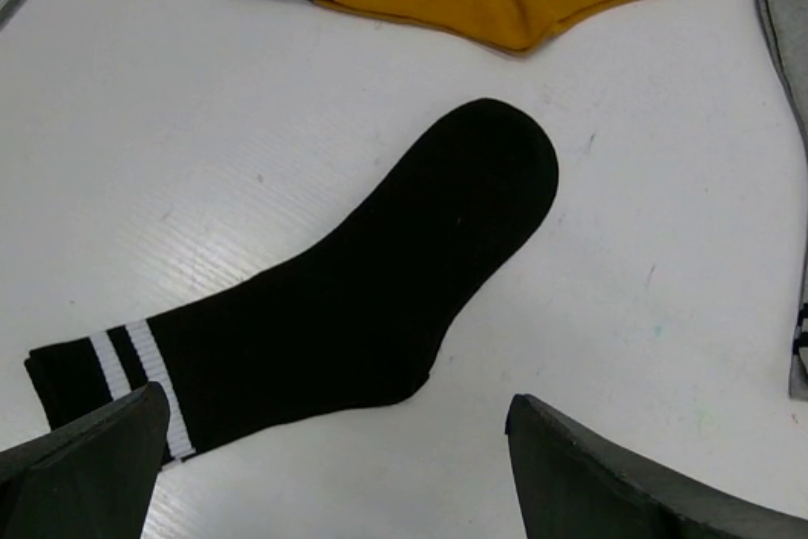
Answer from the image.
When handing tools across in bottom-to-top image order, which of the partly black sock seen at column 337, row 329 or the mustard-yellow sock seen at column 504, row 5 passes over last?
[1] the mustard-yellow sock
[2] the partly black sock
[1]
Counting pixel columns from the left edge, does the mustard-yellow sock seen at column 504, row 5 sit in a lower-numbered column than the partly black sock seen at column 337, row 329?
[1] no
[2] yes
[1]
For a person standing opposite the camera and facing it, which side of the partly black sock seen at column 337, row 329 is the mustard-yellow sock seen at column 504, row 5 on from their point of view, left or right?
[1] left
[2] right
[1]
